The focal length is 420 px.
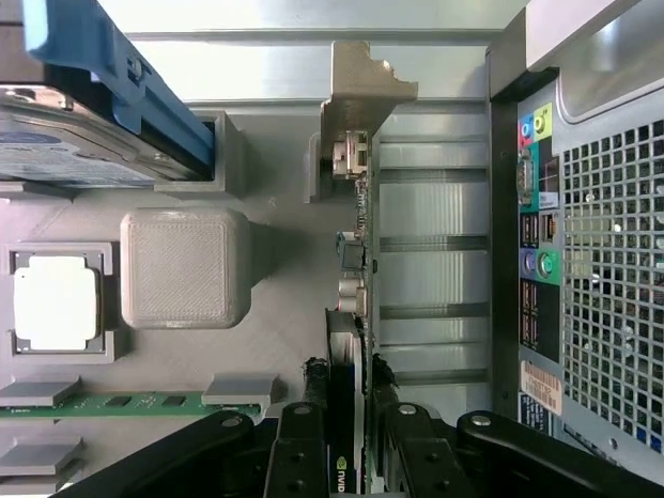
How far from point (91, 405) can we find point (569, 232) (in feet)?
0.820

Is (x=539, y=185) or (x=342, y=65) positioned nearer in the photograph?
(x=342, y=65)

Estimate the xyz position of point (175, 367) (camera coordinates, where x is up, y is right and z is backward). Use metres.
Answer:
(-0.067, -0.089, -0.237)

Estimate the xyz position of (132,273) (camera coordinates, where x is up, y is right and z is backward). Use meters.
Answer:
(-0.006, -0.046, -0.097)

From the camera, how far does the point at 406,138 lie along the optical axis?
9.63 inches

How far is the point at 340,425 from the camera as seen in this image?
0.134 meters

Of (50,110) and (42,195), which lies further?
(42,195)

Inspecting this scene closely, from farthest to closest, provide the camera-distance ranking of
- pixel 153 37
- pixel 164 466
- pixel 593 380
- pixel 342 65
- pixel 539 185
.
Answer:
pixel 153 37 > pixel 539 185 > pixel 593 380 > pixel 342 65 > pixel 164 466

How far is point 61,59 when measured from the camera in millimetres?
80

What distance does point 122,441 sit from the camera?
235 mm

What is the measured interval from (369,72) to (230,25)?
0.166m

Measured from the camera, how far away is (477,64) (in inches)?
9.60

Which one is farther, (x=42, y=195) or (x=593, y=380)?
(x=42, y=195)

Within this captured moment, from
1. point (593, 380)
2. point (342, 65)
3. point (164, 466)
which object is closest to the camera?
point (164, 466)

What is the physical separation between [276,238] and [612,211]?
158mm

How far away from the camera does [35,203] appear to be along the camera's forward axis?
0.228 meters

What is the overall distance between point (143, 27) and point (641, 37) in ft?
0.786

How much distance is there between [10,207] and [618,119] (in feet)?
0.962

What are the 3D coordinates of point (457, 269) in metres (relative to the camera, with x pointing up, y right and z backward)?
(-0.012, 0.073, -0.247)

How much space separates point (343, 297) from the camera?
0.161m

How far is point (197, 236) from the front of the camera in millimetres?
96

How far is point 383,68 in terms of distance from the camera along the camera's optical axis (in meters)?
0.112

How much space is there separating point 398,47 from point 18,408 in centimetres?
28.1
